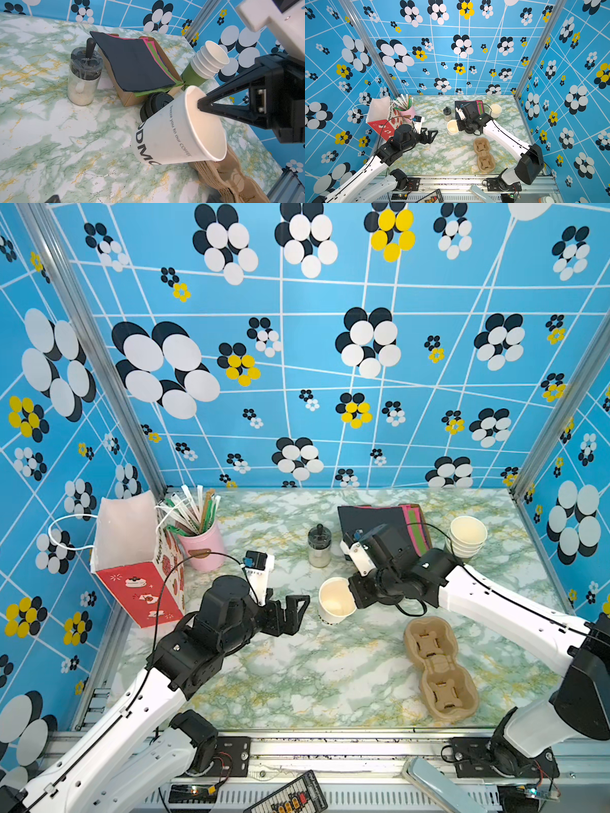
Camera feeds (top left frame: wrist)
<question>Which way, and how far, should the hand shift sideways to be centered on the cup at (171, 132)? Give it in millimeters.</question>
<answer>right: 46mm</answer>
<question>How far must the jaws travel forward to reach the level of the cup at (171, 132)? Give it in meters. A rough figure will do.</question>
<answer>0.09m</answer>
